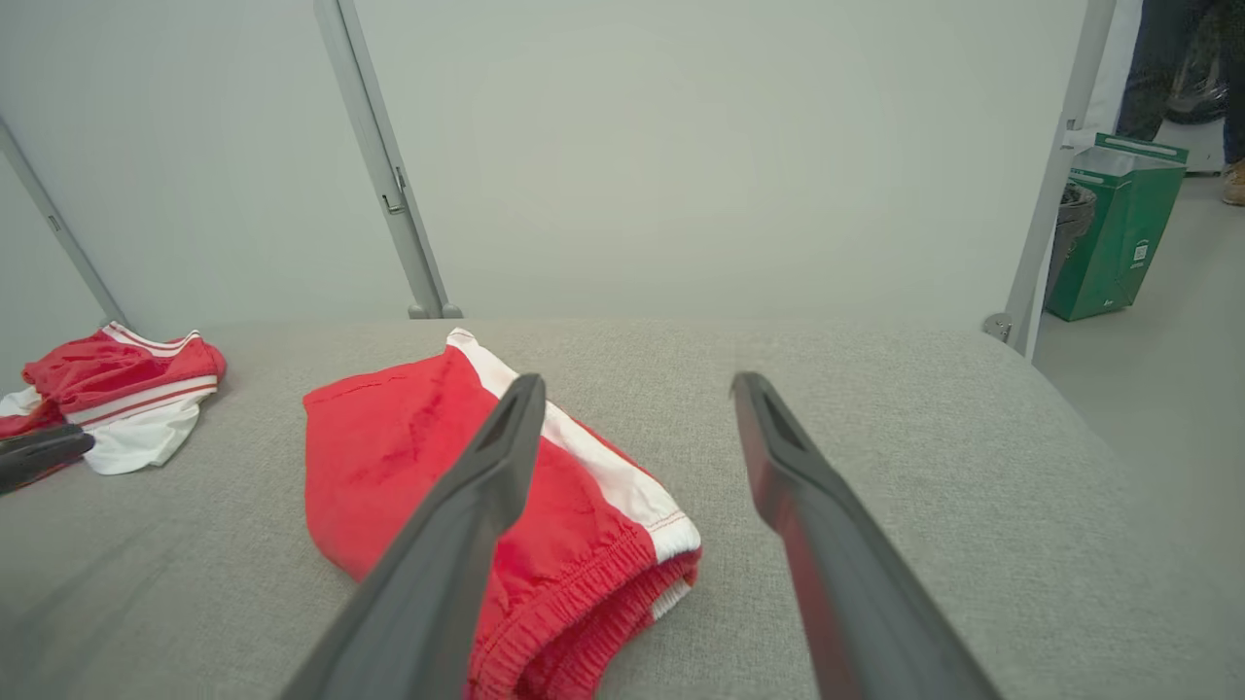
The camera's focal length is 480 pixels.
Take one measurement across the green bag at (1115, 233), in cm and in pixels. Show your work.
Actual span ≈ 38.3 cm
Edge pixels: (1099, 313), (1134, 140)
Span in pixels = √((1134 - 1099)² + (313 - 140)²) = 177 px
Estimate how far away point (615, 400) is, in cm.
34.9
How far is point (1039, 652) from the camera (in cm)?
18.6
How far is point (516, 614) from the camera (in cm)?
17.0
